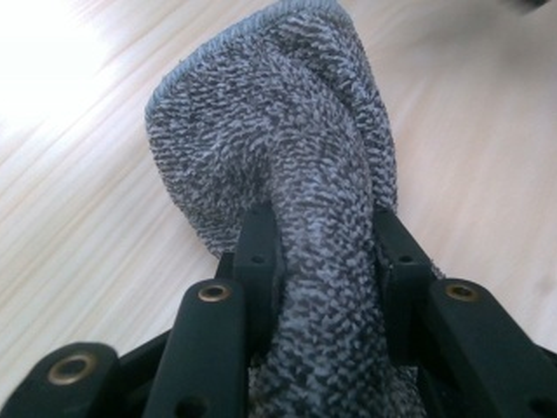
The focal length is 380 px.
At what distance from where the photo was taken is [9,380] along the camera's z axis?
0.128 m

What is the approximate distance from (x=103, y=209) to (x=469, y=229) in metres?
0.149

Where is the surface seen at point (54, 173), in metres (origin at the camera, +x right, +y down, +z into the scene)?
(-0.097, -0.015, 0.163)

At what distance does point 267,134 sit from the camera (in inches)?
3.39

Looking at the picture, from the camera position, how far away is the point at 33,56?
0.634ft

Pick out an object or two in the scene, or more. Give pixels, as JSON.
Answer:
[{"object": "cloth", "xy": [295, 157]}]

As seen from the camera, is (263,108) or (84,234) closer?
(263,108)

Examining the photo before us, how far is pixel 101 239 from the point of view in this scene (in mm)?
150

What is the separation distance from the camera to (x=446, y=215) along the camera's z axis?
0.154m

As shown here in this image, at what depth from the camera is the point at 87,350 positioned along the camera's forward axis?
60 mm

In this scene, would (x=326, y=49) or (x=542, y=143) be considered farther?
(x=542, y=143)

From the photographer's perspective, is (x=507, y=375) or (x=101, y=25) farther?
(x=101, y=25)

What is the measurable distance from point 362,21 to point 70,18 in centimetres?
16.0

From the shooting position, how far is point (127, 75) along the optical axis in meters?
0.188

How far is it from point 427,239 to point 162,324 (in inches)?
4.17

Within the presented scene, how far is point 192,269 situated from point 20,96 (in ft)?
0.412

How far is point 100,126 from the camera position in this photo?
17.4cm

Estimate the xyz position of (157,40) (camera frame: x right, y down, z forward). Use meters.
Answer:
(-0.064, -0.088, 0.198)
